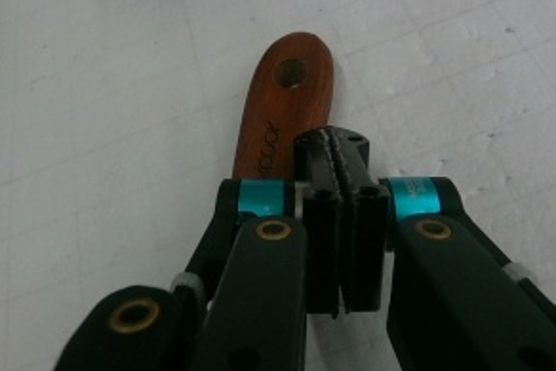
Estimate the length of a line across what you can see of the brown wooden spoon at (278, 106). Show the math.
Physical size ≈ 2.1 cm
Opposite edges: (245, 99), (327, 117)
Apparent size = √((327 − 245)² + (117 − 99)²) = 84 px
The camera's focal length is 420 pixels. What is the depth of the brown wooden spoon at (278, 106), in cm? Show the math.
Depth = focal length × physical size / apparent size = 420 × 2.1 / 84 = 10.5 cm
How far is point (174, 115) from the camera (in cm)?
13.7
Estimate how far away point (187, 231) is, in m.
0.118
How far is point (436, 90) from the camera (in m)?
0.120
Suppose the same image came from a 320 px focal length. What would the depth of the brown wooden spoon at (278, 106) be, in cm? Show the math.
Depth = focal length × physical size / apparent size = 320 × 2.1 / 84 = 8.0 cm
